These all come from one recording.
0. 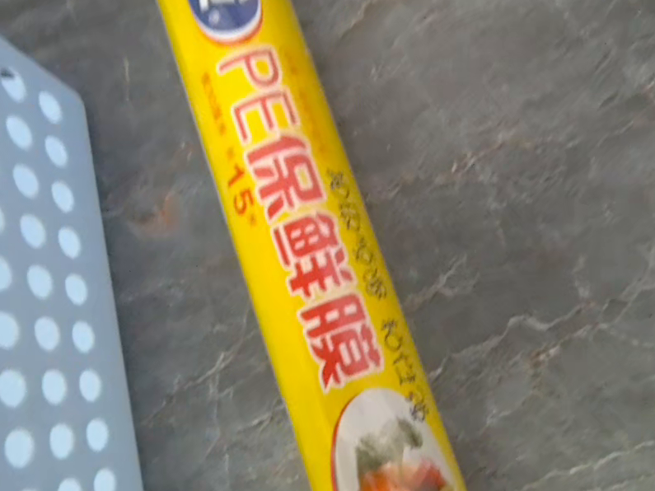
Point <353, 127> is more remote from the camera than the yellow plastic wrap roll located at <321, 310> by 4.5 cm.
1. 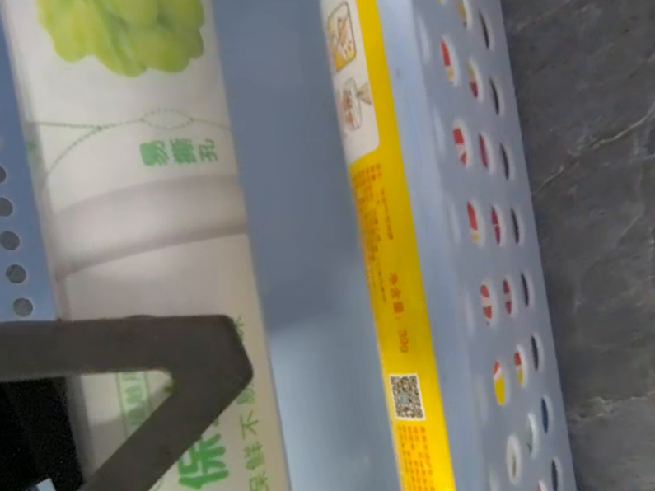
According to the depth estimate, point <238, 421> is 12.4 cm from the camera.
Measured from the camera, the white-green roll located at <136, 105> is 12.9 cm away.
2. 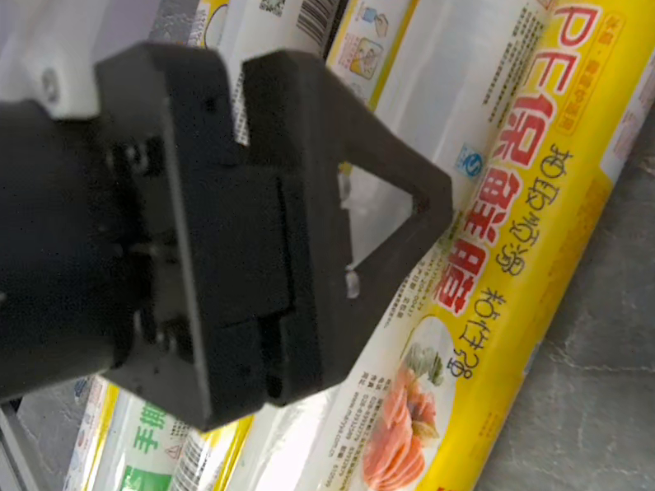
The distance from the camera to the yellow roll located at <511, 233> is 16.1 cm.
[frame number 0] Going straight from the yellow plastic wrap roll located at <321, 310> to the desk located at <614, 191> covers 9.4 cm.
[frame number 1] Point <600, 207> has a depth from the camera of 13.8 cm.
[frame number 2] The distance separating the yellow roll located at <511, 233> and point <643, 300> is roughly 4.7 cm.
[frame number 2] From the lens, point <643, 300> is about 16.2 cm away.
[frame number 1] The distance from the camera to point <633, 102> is 13.4 cm.
